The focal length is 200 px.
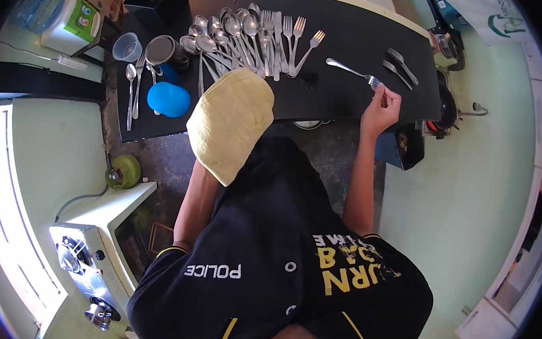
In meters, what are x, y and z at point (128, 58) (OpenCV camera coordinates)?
(-0.349, -0.275, 0.322)

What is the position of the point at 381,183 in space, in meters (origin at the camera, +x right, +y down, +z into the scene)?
(1.197, 0.146, 1.862)

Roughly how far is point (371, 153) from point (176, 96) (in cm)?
45.9

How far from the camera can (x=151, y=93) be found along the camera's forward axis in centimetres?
29.7

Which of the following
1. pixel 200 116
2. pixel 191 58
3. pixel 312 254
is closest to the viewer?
pixel 312 254

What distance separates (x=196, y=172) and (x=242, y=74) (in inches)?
8.50

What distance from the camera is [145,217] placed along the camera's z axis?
136.9cm

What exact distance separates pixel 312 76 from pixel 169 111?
0.373 metres

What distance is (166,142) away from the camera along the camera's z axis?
1384 mm

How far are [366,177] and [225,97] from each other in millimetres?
354

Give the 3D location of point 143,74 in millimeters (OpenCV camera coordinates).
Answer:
(-308, -233, 357)

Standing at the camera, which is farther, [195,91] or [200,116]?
[195,91]

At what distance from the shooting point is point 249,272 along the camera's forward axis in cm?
20.4

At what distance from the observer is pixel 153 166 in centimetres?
137.3

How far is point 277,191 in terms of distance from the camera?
0.361 m

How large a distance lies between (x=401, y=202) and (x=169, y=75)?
202.3 centimetres

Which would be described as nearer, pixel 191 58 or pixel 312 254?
pixel 312 254

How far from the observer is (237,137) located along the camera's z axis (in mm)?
369

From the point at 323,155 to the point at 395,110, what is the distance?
1299 millimetres

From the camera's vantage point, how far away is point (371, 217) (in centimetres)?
42.0

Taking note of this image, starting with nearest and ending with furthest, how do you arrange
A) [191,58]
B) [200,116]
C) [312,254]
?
[312,254] < [200,116] < [191,58]

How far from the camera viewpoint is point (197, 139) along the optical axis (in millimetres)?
326
